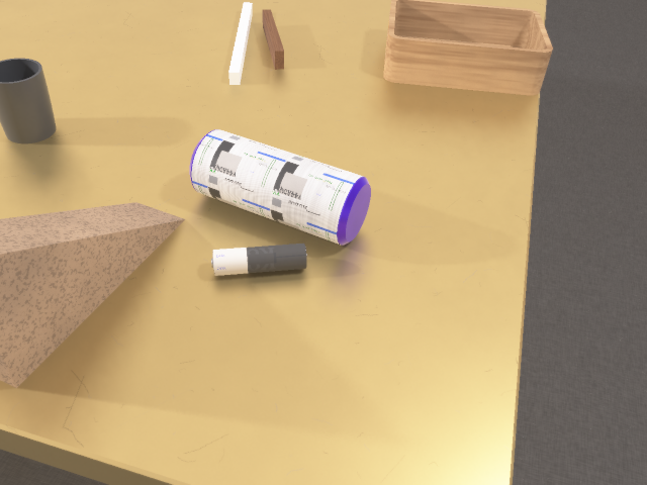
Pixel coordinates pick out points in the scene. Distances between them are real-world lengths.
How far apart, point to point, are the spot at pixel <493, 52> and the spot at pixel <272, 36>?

24 cm

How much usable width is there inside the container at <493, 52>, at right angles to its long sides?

10 cm

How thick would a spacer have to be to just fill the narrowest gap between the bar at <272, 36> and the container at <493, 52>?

11 cm

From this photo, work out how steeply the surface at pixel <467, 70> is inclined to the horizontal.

90°

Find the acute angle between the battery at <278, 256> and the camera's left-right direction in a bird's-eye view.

9°

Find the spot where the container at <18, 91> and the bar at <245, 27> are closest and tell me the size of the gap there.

17 cm

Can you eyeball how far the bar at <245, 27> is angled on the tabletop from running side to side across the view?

89°

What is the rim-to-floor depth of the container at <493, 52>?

4 cm

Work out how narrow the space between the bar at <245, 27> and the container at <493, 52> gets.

15 cm

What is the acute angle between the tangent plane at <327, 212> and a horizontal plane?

65°

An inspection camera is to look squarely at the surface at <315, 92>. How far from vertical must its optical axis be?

0°

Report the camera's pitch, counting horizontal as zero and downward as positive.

42°

